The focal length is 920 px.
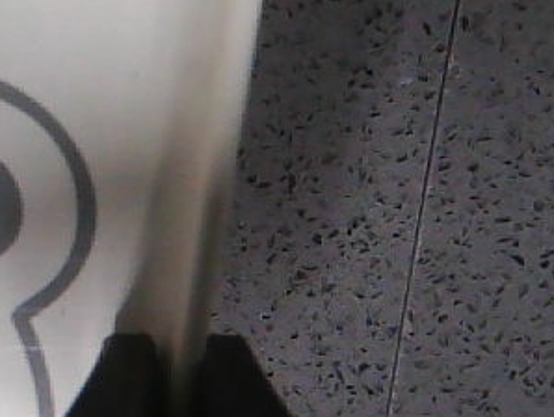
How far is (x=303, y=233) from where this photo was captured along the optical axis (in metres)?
0.23

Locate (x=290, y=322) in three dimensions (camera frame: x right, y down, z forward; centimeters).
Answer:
(0.3, 2.9, 23.3)

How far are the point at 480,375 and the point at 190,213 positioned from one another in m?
0.13

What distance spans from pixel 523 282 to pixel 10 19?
154 mm

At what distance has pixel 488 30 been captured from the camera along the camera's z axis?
0.758ft

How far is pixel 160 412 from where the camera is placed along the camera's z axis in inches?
4.18

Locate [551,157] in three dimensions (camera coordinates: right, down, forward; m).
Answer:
(0.066, -0.013, 0.232)

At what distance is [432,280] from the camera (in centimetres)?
23.3

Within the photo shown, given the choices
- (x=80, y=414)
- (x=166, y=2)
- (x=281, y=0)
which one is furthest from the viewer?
(x=281, y=0)

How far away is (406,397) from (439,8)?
0.10 metres

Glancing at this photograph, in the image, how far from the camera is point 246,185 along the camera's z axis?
23.2 cm

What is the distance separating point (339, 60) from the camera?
0.23 meters

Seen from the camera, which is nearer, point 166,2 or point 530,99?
point 166,2

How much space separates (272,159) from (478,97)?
52mm

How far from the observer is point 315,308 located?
23.3 cm

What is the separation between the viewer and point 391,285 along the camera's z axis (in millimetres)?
233

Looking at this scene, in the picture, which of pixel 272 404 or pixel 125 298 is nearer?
pixel 272 404

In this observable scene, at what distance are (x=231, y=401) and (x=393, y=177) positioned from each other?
0.465ft

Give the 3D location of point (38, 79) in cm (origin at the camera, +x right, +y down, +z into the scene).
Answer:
(-3.3, -1.8, 12.3)

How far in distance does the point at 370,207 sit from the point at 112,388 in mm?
141

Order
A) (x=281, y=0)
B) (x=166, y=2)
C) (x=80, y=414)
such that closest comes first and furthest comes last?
(x=80, y=414) < (x=166, y=2) < (x=281, y=0)

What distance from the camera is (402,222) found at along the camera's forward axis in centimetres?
23.3
